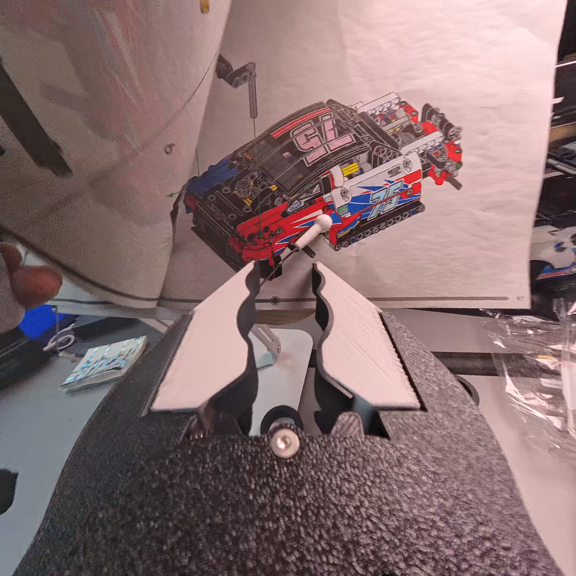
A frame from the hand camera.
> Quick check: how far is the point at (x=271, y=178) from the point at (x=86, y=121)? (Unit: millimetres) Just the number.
87
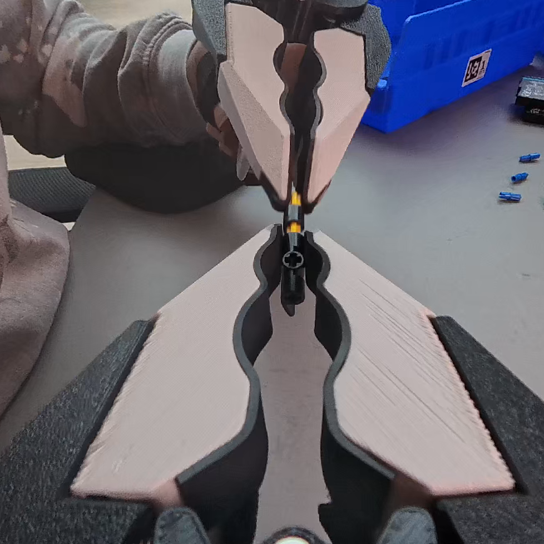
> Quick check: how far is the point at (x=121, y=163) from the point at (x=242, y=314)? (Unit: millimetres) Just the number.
336
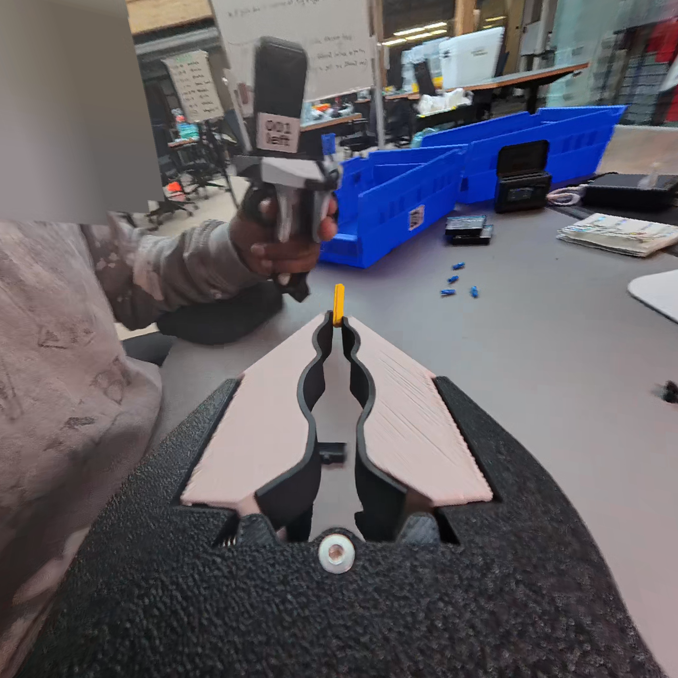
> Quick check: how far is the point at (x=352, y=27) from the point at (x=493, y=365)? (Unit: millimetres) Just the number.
2566
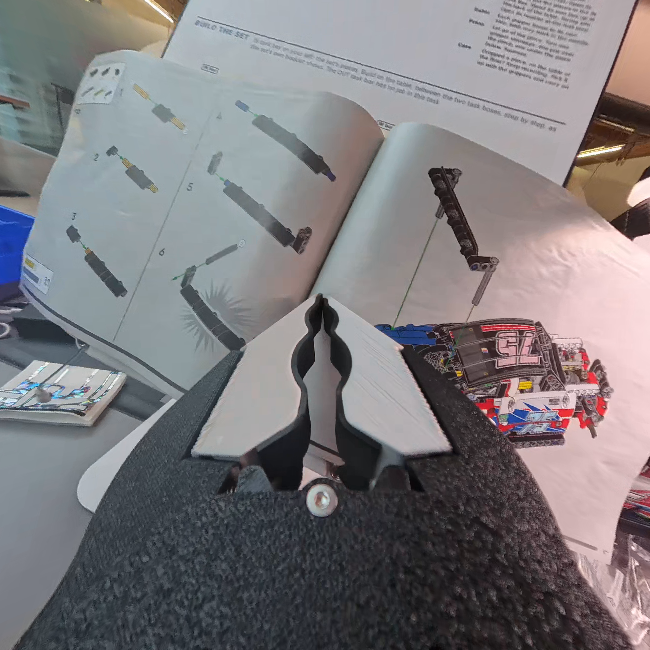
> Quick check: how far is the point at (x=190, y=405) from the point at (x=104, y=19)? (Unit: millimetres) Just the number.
5446
